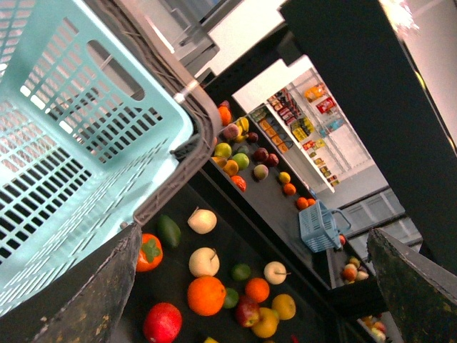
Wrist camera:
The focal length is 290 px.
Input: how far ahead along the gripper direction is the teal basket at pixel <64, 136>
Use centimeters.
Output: 34.1cm
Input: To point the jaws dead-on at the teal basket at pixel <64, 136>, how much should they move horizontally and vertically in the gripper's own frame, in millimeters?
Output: Left: 266mm / down: 102mm
